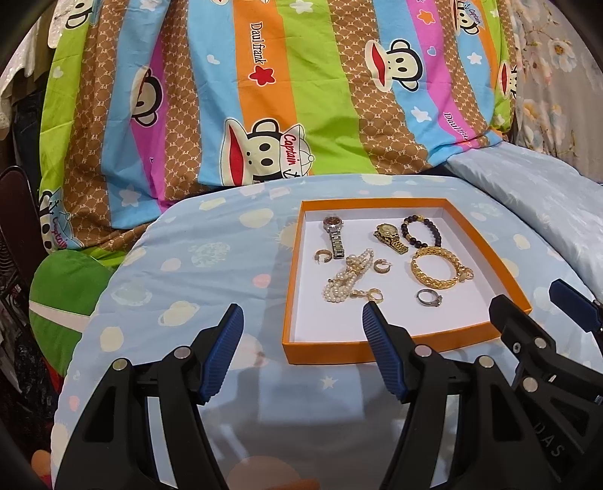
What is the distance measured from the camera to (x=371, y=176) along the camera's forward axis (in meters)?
0.424

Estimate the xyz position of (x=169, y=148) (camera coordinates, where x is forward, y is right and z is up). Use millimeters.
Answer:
(497, -345, 251)

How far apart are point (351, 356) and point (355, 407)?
0.121 feet

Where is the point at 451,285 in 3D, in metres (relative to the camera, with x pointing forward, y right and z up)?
(0.191, 0.147, -0.040)

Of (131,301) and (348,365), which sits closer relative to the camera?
(348,365)

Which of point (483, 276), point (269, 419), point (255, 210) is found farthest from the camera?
point (255, 210)

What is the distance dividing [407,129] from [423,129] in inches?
1.95

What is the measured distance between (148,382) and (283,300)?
15.4 centimetres

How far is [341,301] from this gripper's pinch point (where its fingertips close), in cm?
7.7

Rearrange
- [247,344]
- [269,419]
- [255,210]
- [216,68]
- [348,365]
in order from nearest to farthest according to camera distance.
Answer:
[269,419], [348,365], [247,344], [255,210], [216,68]

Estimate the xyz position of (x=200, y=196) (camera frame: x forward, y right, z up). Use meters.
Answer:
(0.422, -0.199, 0.095)

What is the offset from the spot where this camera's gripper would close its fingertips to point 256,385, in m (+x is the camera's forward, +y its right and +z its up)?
(0.010, -0.032, -0.065)

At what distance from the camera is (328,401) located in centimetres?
12.7

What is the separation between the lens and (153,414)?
112 mm

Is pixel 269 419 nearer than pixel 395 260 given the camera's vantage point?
Yes

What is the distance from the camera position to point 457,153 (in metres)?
0.460

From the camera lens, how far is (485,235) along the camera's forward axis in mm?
251

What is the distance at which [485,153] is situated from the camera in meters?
0.459

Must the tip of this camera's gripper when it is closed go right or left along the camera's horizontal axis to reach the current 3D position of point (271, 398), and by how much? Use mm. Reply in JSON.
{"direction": "left", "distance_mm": 20}

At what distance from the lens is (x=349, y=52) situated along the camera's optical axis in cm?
46.9

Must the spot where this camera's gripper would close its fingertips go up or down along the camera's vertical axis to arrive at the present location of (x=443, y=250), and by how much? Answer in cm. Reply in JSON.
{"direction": "up", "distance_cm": 2.8}

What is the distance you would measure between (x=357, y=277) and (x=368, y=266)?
0.017 m

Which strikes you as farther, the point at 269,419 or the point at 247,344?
the point at 247,344

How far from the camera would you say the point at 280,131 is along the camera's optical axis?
49.5cm

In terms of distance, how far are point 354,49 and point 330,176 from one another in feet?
1.395

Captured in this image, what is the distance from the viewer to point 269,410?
0.125m

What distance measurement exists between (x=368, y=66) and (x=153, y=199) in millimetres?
688
